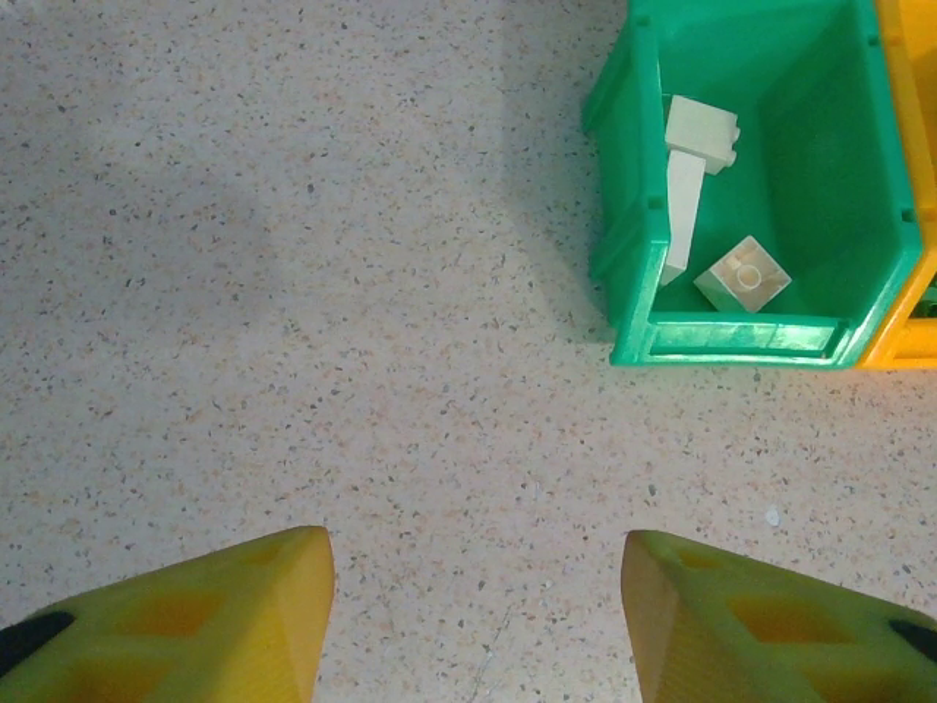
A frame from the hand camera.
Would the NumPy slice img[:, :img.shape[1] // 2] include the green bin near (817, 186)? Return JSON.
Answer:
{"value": "no"}
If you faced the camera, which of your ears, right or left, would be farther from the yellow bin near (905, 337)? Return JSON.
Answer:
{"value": "right"}
